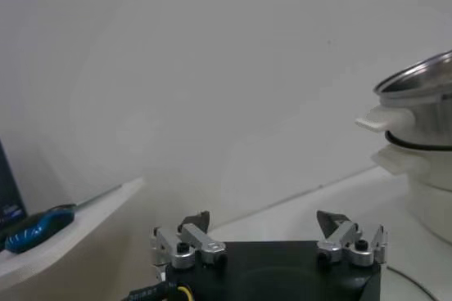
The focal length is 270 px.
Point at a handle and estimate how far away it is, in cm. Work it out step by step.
Location: (384, 119)
Opposite edges: (356, 119), (414, 119)
Size in pixels = 414 - 356 = 58 px
Physical size ~ 7.4 cm
Distance = focal length * physical size / size in pixels = 270 * 7.4 / 58 = 34.4 cm
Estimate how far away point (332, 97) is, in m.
0.639
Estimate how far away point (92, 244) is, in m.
0.749
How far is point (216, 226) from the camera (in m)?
0.722
